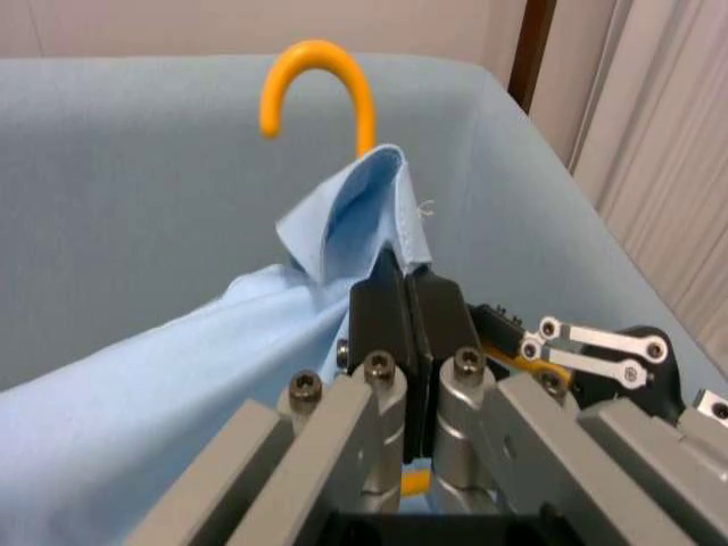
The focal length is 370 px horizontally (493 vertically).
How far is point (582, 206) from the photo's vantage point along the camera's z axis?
51.8 cm

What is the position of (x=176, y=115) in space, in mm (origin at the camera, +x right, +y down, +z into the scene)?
(-214, -140, 424)

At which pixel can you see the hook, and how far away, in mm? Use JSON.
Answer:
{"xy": [315, 55], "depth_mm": 177}

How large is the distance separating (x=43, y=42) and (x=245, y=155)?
0.258 metres

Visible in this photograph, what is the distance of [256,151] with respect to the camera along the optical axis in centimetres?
47.3

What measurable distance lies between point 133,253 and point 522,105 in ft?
2.181

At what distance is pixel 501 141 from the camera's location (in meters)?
0.575

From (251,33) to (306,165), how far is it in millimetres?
179

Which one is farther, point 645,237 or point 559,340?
point 645,237

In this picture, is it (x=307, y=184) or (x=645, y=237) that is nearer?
(x=307, y=184)

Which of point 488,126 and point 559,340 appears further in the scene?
point 488,126

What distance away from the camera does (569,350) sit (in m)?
0.198

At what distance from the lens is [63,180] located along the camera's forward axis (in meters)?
0.390

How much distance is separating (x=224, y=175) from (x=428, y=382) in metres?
0.426

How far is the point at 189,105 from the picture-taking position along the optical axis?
42.9 centimetres

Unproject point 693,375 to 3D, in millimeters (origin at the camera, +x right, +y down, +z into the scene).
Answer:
(374, 84, 411)

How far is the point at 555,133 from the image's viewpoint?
97.1 centimetres

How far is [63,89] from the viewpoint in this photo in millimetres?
392
